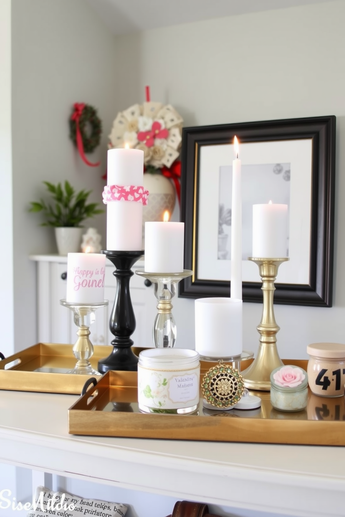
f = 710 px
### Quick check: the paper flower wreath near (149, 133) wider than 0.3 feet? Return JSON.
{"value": true}

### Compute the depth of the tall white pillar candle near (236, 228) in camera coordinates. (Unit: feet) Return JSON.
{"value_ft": 3.9}

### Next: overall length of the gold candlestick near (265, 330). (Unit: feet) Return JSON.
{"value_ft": 0.7}

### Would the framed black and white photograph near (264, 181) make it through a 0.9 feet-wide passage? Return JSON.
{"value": false}

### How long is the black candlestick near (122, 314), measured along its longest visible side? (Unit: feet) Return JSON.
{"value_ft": 0.7}

